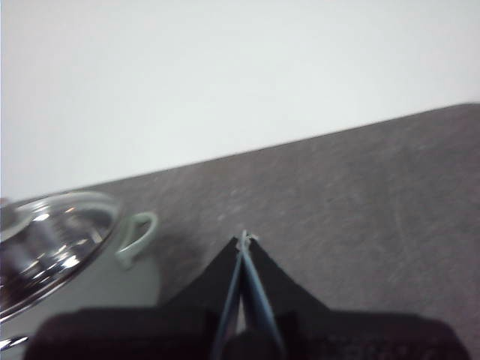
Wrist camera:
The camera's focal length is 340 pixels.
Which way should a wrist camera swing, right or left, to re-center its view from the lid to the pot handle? Right
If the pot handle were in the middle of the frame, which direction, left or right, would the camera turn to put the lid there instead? Left
